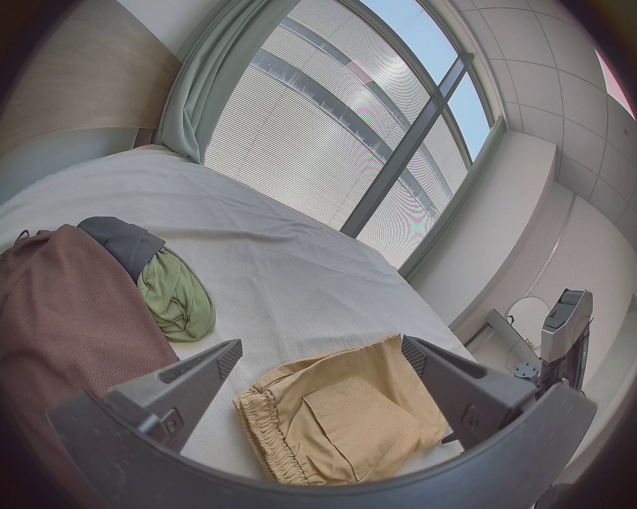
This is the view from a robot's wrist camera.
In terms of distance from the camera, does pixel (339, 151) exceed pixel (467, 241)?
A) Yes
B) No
B
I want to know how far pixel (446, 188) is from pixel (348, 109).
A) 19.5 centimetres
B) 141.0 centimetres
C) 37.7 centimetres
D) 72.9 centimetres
B
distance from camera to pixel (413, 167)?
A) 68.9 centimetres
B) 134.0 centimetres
B
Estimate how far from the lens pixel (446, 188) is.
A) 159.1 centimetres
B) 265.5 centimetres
A
